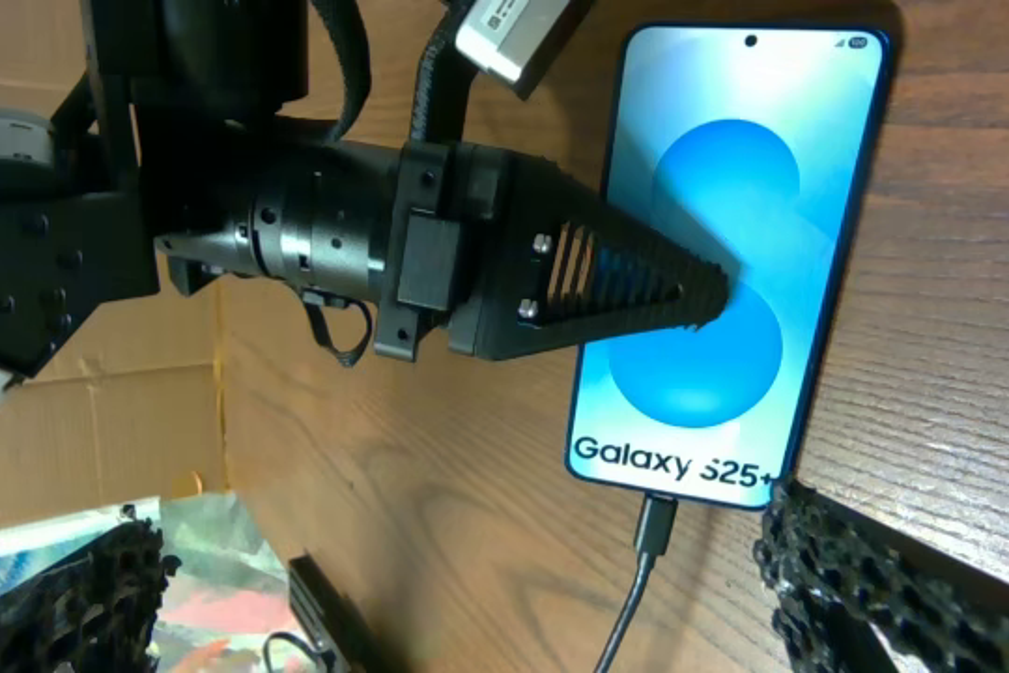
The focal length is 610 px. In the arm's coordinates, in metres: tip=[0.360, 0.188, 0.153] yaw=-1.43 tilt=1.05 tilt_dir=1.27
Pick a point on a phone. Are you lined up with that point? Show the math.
Phone: at (750, 103)
Spot straight below the gripper: (892, 436)
Gap right in the image ≈ -0.032 m
Gap up in the image ≈ 0.102 m
Image right, in the arm's axes = (cos(yaw), sin(yaw)) = (cos(-1.43), sin(-1.43)) = (0.140, -0.990)
Image up, in the arm's axes = (-sin(yaw), cos(yaw)) = (0.990, 0.140)
Move = gap right × image right + gap up × image up = -0.032 × (0.140, -0.990) + 0.102 × (0.990, 0.140) = (0.096, 0.046) m
Goal = tip + move = (0.360, 0.188) + (0.096, 0.046) = (0.456, 0.234) m
Distance to move = √(0.096² + 0.046²) = 0.106 m
Lined up (within 0.02 m)? 0.106 ≥ 0.02, so no
